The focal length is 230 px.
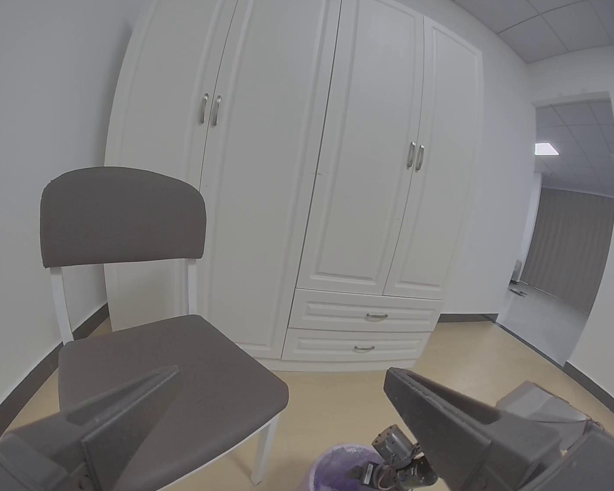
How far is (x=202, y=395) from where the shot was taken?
310mm

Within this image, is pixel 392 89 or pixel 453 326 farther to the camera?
pixel 453 326

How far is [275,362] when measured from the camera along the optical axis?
0.960 m

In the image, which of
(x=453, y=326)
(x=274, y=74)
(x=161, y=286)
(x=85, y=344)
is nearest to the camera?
(x=85, y=344)

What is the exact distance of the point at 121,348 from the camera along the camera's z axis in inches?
13.58

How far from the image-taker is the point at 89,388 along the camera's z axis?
0.226 metres

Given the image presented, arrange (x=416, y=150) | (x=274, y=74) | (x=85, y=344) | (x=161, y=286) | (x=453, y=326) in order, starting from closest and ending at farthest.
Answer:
(x=85, y=344) → (x=274, y=74) → (x=161, y=286) → (x=416, y=150) → (x=453, y=326)

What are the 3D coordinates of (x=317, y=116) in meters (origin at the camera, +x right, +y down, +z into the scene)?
(0.044, -0.462, 0.756)

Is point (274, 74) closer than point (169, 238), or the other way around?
point (169, 238)

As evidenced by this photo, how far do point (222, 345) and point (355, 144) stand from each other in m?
0.792

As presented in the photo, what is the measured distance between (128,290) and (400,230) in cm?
115.6

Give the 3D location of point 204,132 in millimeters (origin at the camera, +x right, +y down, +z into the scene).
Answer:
(-343, -395, 685)

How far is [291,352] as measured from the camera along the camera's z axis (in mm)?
954

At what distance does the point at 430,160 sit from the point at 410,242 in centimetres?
36.0

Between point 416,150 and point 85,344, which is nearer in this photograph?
point 85,344

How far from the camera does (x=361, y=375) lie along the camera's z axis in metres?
1.051

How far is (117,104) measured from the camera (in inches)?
22.72

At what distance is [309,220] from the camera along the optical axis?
0.835 metres

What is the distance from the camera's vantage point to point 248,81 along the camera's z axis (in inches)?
26.66

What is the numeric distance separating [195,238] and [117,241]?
19.5 cm

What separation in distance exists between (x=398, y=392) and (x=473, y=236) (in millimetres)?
2181

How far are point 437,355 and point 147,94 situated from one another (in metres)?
2.061

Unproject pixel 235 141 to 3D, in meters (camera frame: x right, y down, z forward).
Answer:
(-0.240, -0.362, 0.716)
